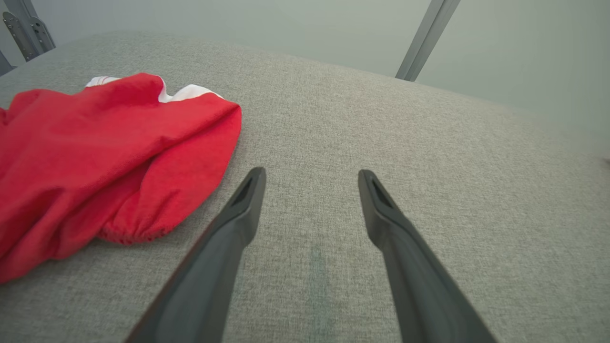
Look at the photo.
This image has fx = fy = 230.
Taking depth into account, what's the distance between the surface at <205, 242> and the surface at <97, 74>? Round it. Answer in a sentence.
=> The 3D distance between the surface at <205, 242> and the surface at <97, 74> comes to 0.24m.
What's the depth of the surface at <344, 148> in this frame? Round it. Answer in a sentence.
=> The estimated depth of the surface at <344, 148> from the camera is 0.20m.
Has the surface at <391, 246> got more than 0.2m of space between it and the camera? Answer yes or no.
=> No.
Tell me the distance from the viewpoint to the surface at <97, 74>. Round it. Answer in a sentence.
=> The surface at <97, 74> lies at roughly 0.21m from the camera.
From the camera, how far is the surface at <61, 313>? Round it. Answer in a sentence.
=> From where the picture was taken, the surface at <61, 313> is about 0.10m away.
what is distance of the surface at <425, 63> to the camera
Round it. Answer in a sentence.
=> From the lens, the surface at <425, 63> is about 0.61m away.
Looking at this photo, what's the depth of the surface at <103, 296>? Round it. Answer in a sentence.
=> Relative to the camera, the surface at <103, 296> sits at a depth of 0.10m.
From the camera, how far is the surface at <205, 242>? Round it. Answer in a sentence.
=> In this image, the depth of the surface at <205, 242> is roughly 0.07m.
